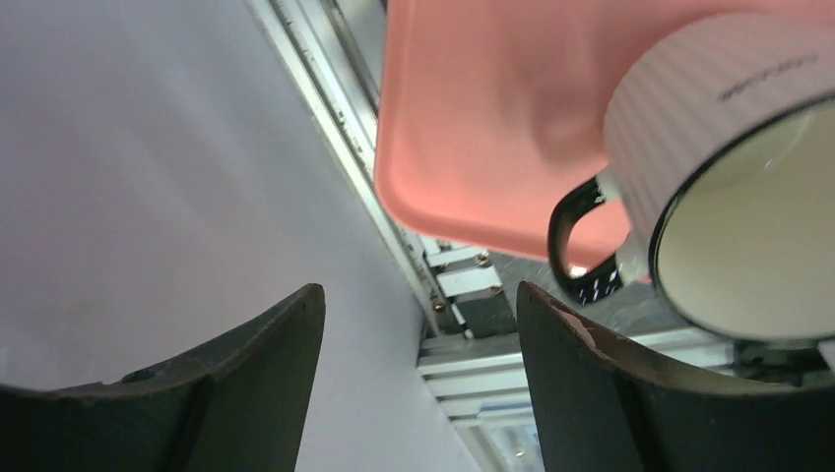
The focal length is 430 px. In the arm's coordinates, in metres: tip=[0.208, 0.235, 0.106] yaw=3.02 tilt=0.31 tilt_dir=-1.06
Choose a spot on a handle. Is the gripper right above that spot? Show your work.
Handle: at (587, 289)
Spot straight below the gripper: (453, 167)
Offset right in the image ≈ 0.060 m
Offset up in the image ≈ -0.005 m
Image right, in the arm's axes = (cos(yaw), sin(yaw)) = (cos(3.02), sin(3.02)) = (-0.993, 0.121)
Image up, in the arm's axes = (-sin(yaw), cos(yaw)) = (-0.121, -0.993)
Move = offset right * image right + offset up * image up = 0.060 * (-0.993, 0.121) + (-0.005) * (-0.121, -0.993) = (-0.059, 0.012) m
Target = tip + move = (0.208, 0.235) + (-0.059, 0.012) = (0.149, 0.247) m
Distance to move = sqrt((-0.059)^2 + 0.012^2) = 0.060 m
Lined up (within 0.02 m)? 0.060 >= 0.02, so no
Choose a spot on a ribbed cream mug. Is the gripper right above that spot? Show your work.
Ribbed cream mug: at (720, 120)
Spot straight below the gripper: (453, 167)
Offset right in the image ≈ 0.080 m
Offset up in the image ≈ 0.061 m
Image right, in the arm's axes = (cos(yaw), sin(yaw)) = (cos(3.02), sin(3.02)) = (-0.993, 0.121)
Image up, in the arm's axes = (-sin(yaw), cos(yaw)) = (-0.121, -0.993)
Move = offset right * image right + offset up * image up = 0.080 * (-0.993, 0.121) + 0.061 * (-0.121, -0.993) = (-0.087, -0.051) m
Target = tip + move = (0.208, 0.235) + (-0.087, -0.051) = (0.121, 0.184) m
Distance to move = sqrt((-0.087)^2 + (-0.051)^2) = 0.101 m
Lined up (within 0.02 m)? 0.101 >= 0.02, so no
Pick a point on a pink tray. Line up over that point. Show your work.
Pink tray: at (505, 68)
Spot straight below the gripper: (453, 167)
Offset right in the image ≈ 0.022 m
Offset up in the image ≈ 0.051 m
Image right, in the arm's axes = (cos(yaw), sin(yaw)) = (cos(3.02), sin(3.02)) = (-0.993, 0.121)
Image up, in the arm's axes = (-sin(yaw), cos(yaw)) = (-0.121, -0.993)
Move = offset right * image right + offset up * image up = 0.022 * (-0.993, 0.121) + 0.051 * (-0.121, -0.993) = (-0.028, -0.048) m
Target = tip + move = (0.208, 0.235) + (-0.028, -0.048) = (0.180, 0.187) m
Distance to move = sqrt((-0.028)^2 + (-0.048)^2) = 0.056 m
Lined up to begin with (within 0.02 m)? 0.056 >= 0.02, so no
